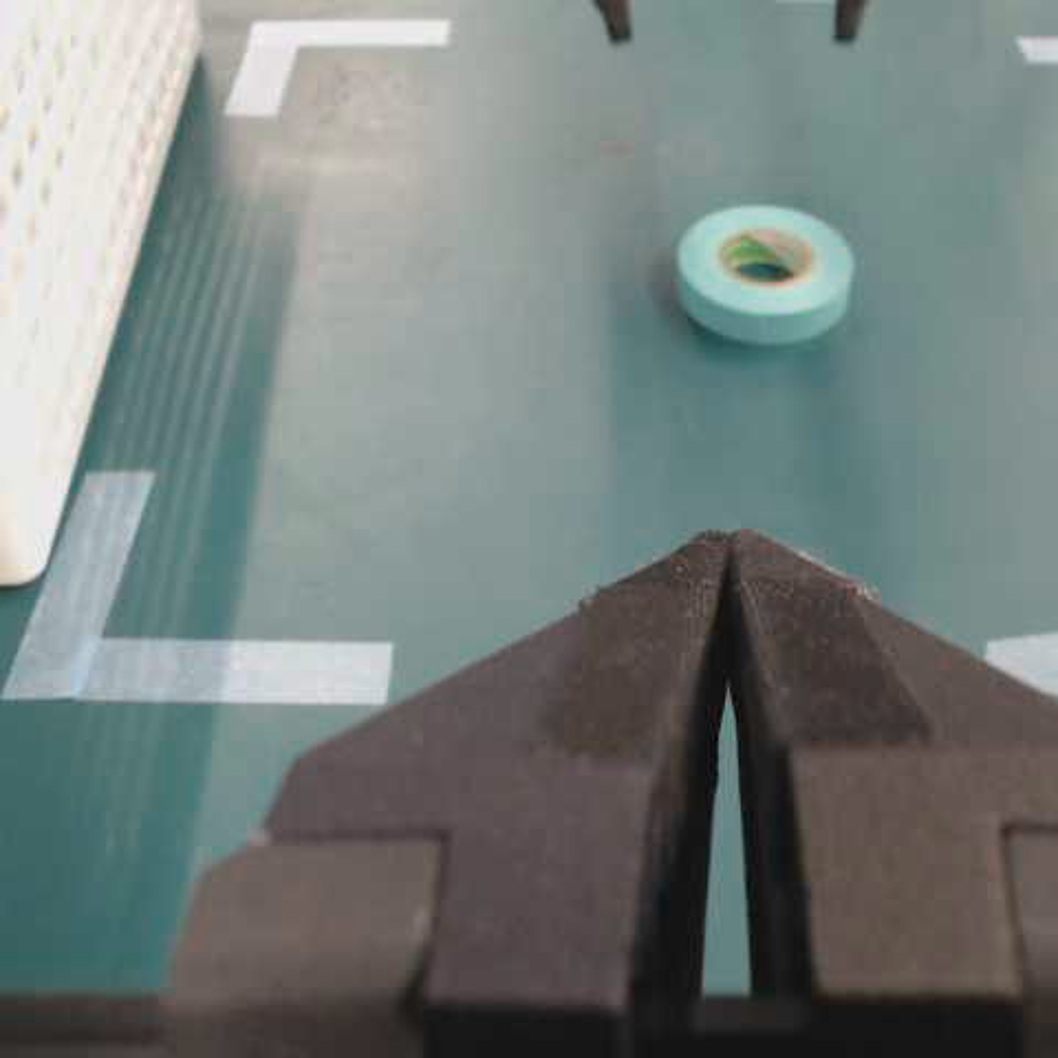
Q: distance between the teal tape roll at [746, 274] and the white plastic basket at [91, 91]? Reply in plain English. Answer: Roughly 18.6 cm in a straight line.
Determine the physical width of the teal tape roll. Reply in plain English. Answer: Approximately 5.0 cm.
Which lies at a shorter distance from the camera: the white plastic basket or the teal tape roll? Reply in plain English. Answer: The closer one is the white plastic basket.
